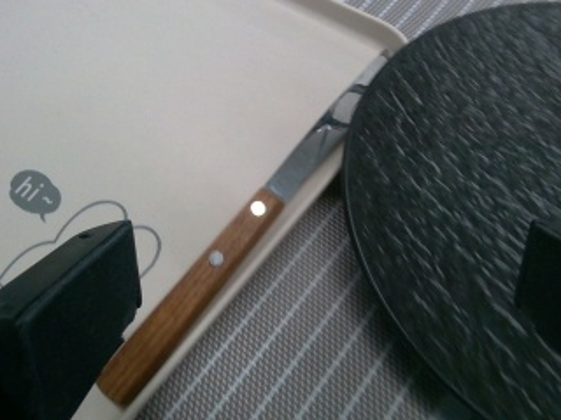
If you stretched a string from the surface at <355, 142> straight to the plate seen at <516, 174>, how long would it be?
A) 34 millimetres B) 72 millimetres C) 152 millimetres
B) 72 millimetres
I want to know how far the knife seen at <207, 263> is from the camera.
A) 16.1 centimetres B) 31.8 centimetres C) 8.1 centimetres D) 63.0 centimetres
A) 16.1 centimetres
